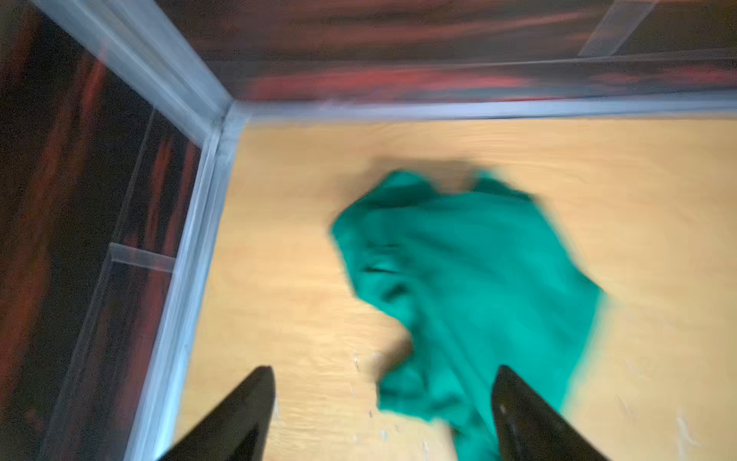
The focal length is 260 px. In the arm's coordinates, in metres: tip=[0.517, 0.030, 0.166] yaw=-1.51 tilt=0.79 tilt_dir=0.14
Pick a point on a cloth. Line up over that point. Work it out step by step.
Cloth: at (461, 263)
Going straight down, the gripper lands at: (382, 343)
Error right in the picture ≈ 0.062 m
Error up in the picture ≈ 0.056 m
Picture right, in the arm's axes = (cos(yaw), sin(yaw)) = (cos(-1.51), sin(-1.51)) = (0.061, -0.998)
Picture up, in the arm's axes = (-sin(yaw), cos(yaw)) = (0.998, 0.061)
Move = error right × picture right + error up × picture up = 0.062 × (0.061, -0.998) + 0.056 × (0.998, 0.061) = (0.060, -0.058) m
New position = tip + move = (0.517, 0.030) + (0.060, -0.058) = (0.577, -0.028) m
Length of the move = √(0.060² + (-0.058)²) = 0.083 m
Already lined up (within 0.02 m)? 0.083 ≥ 0.02, so no
